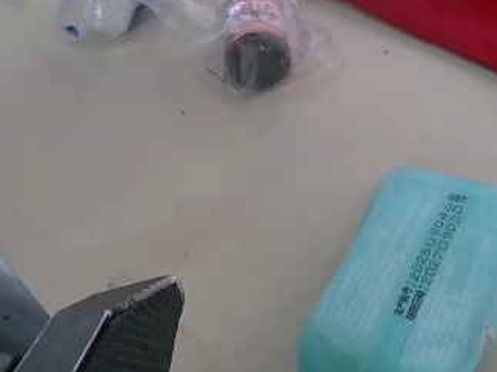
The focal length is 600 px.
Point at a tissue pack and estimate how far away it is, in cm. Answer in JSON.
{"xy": [420, 312], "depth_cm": 15.9}
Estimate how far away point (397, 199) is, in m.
0.185
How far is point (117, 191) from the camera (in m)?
0.217
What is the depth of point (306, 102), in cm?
24.2
